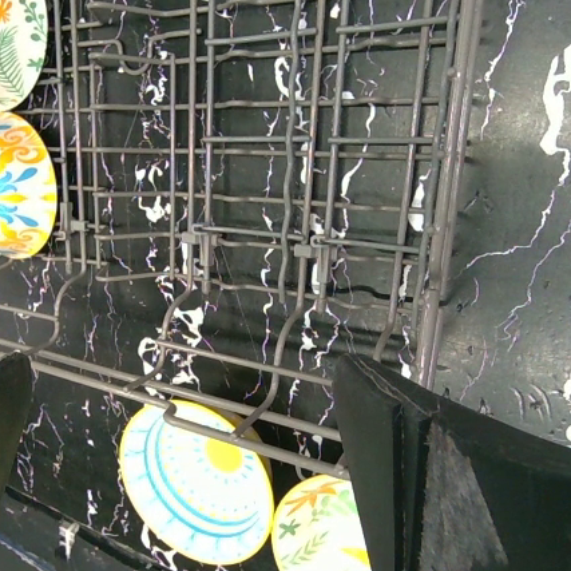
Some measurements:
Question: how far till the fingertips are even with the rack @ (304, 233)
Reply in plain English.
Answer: Depth-wise, along the approach, the rack @ (304, 233) lies in front of the fingers by 16.0 cm.

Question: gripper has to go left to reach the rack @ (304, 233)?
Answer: no

